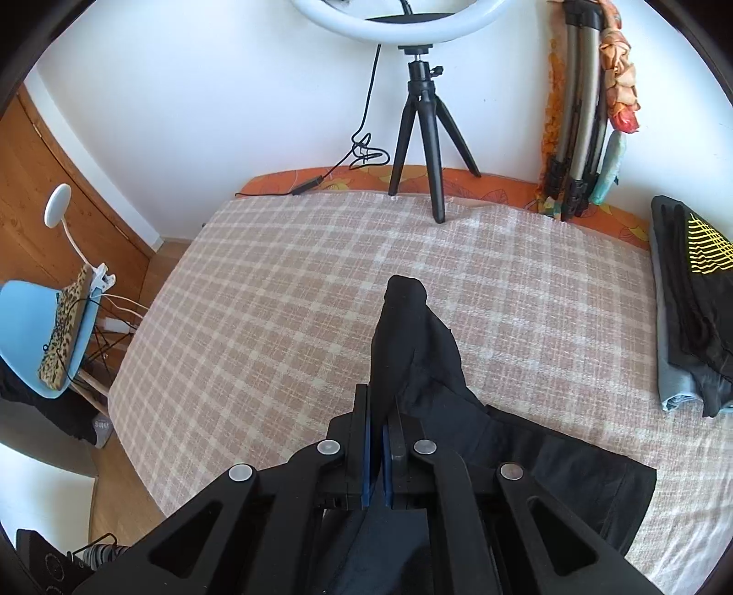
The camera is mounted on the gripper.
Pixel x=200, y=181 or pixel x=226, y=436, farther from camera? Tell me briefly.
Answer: Pixel x=200, y=181 is further.
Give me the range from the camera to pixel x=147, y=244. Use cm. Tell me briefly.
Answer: I'd estimate 128.0 cm.
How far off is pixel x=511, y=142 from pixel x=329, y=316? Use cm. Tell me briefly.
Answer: That's roughly 34.8 cm.
